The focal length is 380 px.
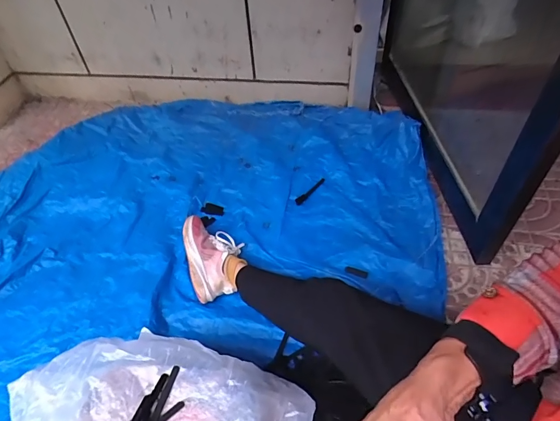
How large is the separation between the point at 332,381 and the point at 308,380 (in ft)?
0.16

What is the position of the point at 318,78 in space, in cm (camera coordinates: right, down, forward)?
(14.7, -50.6, 145.0)

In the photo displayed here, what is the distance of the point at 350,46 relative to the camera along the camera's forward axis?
1.32m

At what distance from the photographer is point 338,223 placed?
1073 millimetres

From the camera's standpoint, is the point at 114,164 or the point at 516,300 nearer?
the point at 516,300

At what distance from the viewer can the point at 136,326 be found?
864 millimetres

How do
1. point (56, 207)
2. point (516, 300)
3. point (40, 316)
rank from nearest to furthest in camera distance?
point (516, 300) → point (40, 316) → point (56, 207)

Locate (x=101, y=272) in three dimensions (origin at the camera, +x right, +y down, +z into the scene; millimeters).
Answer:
(-475, 166, 1002)

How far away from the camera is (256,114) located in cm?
142.9

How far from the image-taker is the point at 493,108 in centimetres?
143.8

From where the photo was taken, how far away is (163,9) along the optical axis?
3.913ft

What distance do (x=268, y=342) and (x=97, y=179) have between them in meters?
0.77

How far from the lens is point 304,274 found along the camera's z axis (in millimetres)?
962

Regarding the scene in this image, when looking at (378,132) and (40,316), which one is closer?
(40,316)

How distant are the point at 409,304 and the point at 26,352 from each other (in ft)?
2.92

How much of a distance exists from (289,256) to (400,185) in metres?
0.44

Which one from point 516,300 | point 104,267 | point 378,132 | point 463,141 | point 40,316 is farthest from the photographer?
point 463,141

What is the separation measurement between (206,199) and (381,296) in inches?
22.90

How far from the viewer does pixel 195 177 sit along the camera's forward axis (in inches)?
48.02

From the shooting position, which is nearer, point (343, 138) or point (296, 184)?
point (296, 184)

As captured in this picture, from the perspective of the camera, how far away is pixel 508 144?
4.797ft

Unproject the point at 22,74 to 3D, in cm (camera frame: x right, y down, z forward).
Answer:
(-99.3, -52.3, 145.2)

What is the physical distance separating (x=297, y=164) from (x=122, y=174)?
568 millimetres
